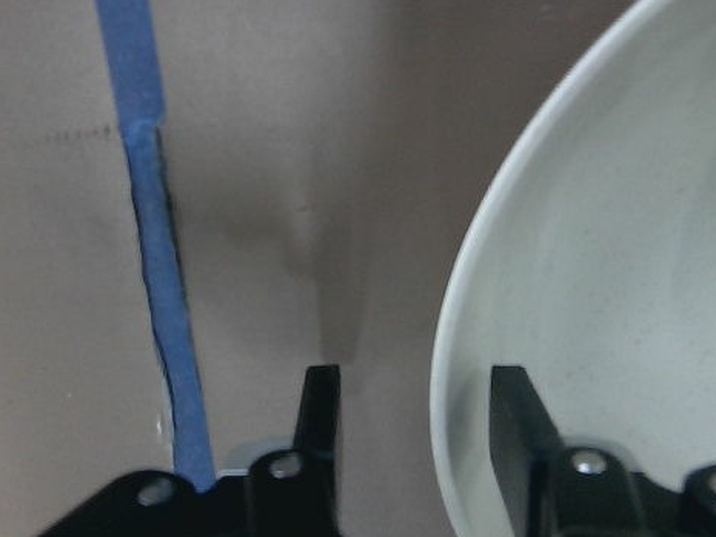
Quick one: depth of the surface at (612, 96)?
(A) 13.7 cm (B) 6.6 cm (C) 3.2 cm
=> A
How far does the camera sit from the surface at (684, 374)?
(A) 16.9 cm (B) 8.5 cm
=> A
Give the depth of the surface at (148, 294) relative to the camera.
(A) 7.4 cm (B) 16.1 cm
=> B
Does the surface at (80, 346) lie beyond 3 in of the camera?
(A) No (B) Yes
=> B
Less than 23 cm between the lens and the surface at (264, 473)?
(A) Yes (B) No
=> A
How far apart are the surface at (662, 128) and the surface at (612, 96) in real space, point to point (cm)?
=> 1.3 cm
